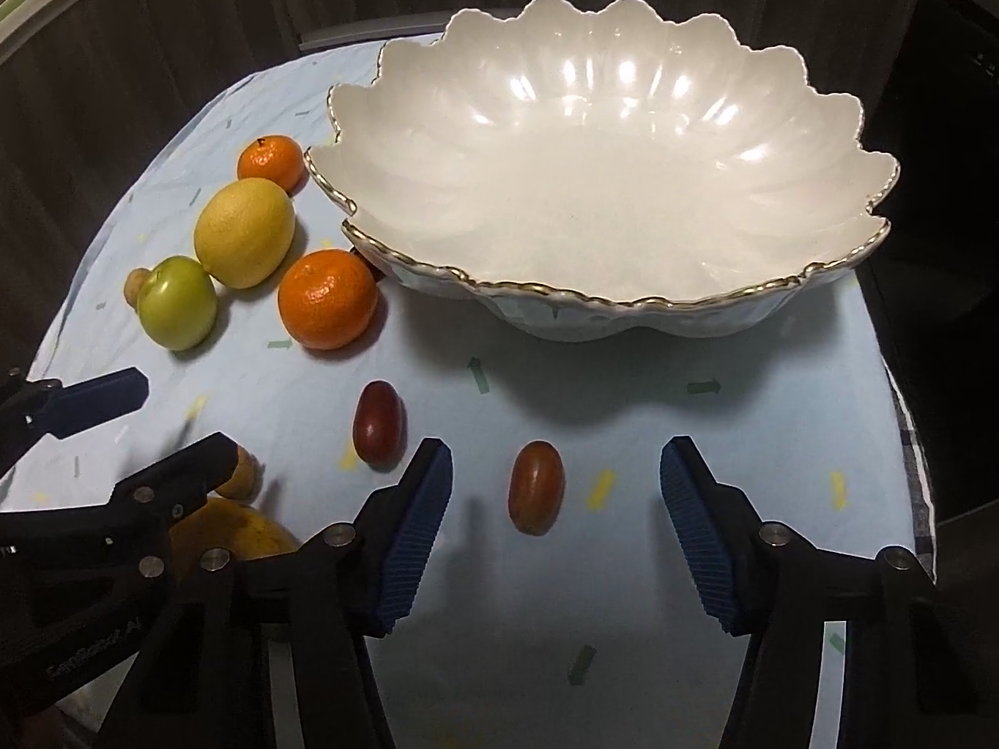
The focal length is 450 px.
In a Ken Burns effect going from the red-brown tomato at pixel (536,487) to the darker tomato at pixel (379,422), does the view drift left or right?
left

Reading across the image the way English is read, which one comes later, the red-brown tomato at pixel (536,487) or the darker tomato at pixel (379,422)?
the red-brown tomato

